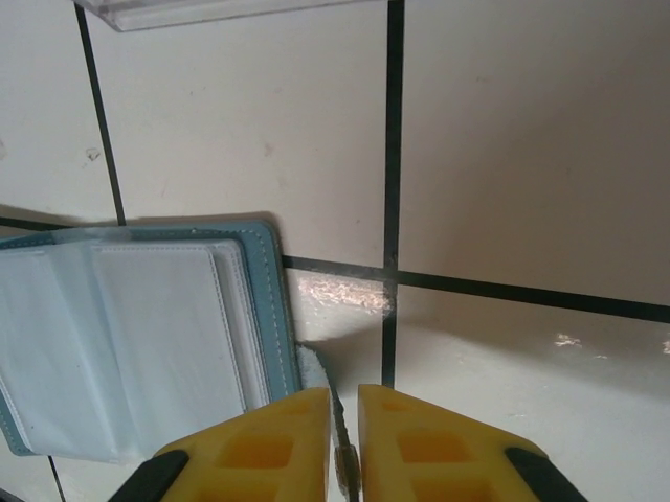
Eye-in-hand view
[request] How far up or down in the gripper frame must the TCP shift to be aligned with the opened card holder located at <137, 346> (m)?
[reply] down by 0.024 m
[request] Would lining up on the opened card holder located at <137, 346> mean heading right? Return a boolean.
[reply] false
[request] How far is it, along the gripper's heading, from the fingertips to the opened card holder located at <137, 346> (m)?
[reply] ~0.051 m
